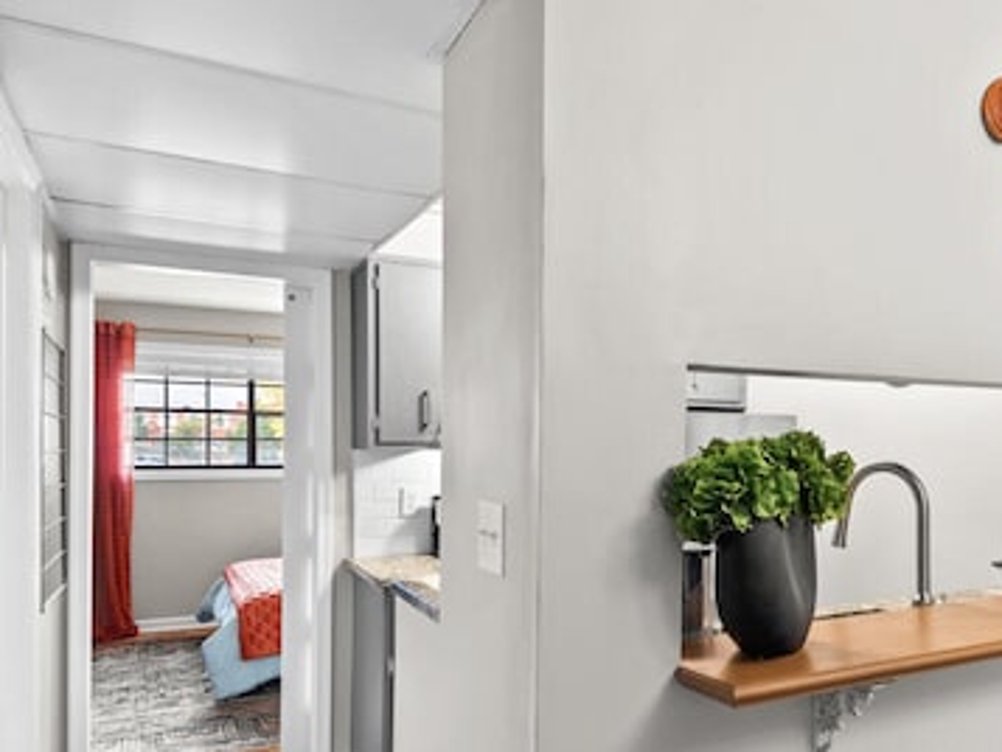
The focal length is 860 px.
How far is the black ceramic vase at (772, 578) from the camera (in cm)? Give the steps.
Endpoints: (765, 521), (765, 660)
Actual span ≈ 21.3 cm
Apparent span = 660 − 521 = 139 px
Distance = focal length × actual span ÷ apparent span = 860 × 21.3 ÷ 139 = 131.8 cm
